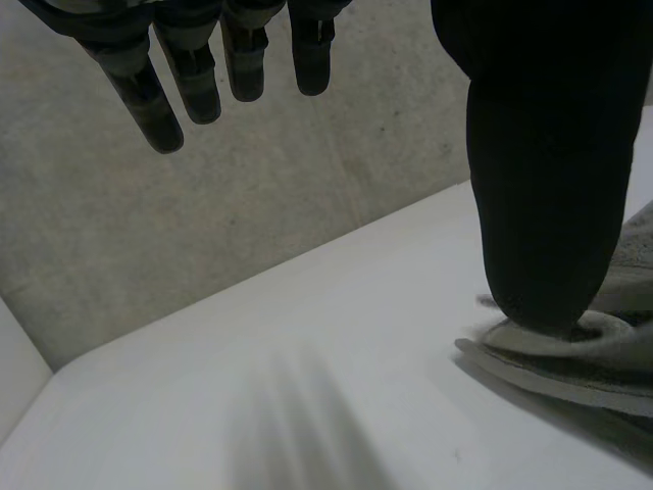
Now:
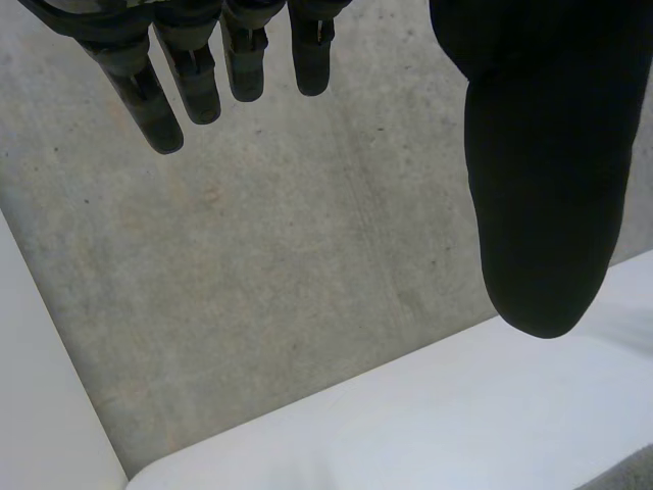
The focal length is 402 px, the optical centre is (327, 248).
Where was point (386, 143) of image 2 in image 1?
out of view
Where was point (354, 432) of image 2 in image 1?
[300, 293]
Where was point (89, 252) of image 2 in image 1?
out of view
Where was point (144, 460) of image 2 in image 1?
[69, 355]
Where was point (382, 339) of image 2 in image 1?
[329, 213]
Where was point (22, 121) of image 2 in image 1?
out of view
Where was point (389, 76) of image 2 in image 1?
out of view
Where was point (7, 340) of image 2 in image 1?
out of view
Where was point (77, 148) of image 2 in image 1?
out of view
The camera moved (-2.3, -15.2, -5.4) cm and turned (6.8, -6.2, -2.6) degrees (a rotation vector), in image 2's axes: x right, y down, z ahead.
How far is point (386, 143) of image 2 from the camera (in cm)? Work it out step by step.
Match in image 1: out of view, so can't triangulate
Depth by eye ≈ 74.0 cm
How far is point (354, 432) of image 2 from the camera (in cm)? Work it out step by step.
Match in image 1: (300, 293)
Lens distortion: small
Corrected for the turn = (300, 293) rotated by (-6.8, 6.2, 2.6) degrees = (340, 342)
Disparity in y = 342 - 432 = -90 px
Pixels from centre = 342 - 248 = 94 px
Depth = (focal length * move down - pixels from centre * move ahead) / disparity = (402 * (-15.2) - 94 * (-5.4)) / (-90) = (-6110.4 - (-507.6)) / (-90) = -5602.8 / (-90) = 62.3 cm
